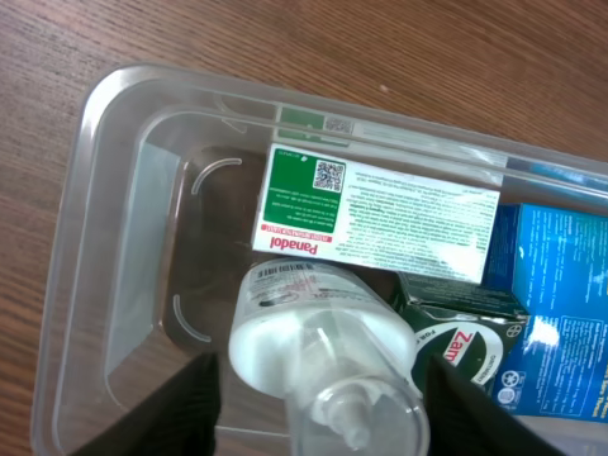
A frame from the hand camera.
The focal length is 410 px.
the point at (537, 331) range from camera ... 0.200 m
closest to lens, the point at (329, 317) or the point at (494, 272) ... the point at (329, 317)
farther object (the point at (561, 256) | the point at (120, 285)) ... the point at (561, 256)
distance camera to the point at (269, 327) ... 0.134 m
the point at (607, 75) z-depth ... 0.238 m
estimated 3D distance, the point at (607, 75) to the point at (269, 327) ... 0.253 m
